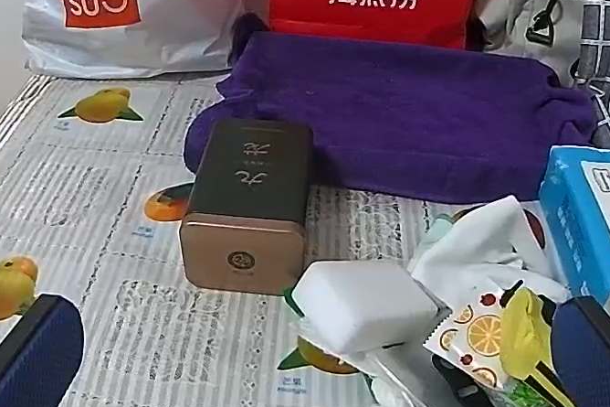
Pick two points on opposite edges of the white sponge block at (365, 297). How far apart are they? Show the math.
Real size ≈ 5.5 cm
Edge pixels: (354, 260), (381, 349)
Size in pixels = √((381 - 354)² + (349 - 260)²) = 93 px
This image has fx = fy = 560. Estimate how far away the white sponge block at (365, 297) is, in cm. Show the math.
Depth = focal length · real size / size in pixels = 560 · 5.5 / 93 = 33.1 cm
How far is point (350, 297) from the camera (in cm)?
30.5
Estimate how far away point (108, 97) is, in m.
0.559
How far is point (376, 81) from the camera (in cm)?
61.0
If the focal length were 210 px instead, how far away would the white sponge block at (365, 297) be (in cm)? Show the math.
Depth = focal length · real size / size in pixels = 210 · 5.5 / 93 = 12.4 cm
